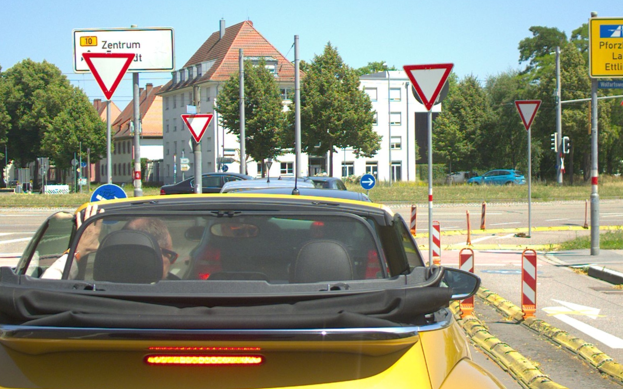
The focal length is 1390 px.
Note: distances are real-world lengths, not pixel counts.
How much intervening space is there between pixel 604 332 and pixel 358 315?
1055 centimetres

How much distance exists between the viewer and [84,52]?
24.9 metres

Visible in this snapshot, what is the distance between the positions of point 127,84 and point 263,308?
1777 cm

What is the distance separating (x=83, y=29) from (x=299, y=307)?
21.2 metres

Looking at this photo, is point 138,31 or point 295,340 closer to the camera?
point 295,340

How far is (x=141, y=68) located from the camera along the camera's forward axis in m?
21.4

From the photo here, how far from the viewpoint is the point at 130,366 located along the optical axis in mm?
3350

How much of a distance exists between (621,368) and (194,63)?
53.0 ft

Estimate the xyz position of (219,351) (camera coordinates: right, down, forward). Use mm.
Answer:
(-238, 401, 3584)

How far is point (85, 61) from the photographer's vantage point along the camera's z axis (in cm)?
2499

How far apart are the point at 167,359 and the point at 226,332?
39 cm

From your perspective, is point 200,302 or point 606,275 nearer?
point 200,302

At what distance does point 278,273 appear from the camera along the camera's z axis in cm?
465

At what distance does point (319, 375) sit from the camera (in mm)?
3465

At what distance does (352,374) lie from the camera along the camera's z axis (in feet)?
11.5

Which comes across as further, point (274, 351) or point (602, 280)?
point (602, 280)

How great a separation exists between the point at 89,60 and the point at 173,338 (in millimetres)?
22162

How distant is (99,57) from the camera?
2125cm

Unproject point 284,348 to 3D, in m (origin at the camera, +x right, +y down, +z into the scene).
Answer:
(-0.07, 0.40, 3.64)

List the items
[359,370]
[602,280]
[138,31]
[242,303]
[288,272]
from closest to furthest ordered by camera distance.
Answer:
[359,370] < [242,303] < [288,272] < [602,280] < [138,31]

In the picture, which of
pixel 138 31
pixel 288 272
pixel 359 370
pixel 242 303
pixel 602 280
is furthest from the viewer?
pixel 138 31

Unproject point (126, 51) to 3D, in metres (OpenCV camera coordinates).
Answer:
(-3.37, -2.59, 25.37)

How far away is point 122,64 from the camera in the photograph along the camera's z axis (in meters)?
21.3
